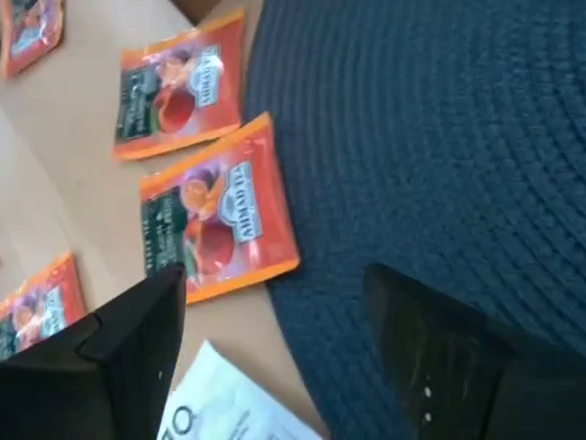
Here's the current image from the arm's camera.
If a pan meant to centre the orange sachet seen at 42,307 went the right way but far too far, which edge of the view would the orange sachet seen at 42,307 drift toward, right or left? Right.
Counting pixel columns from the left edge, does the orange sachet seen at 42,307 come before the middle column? Yes.
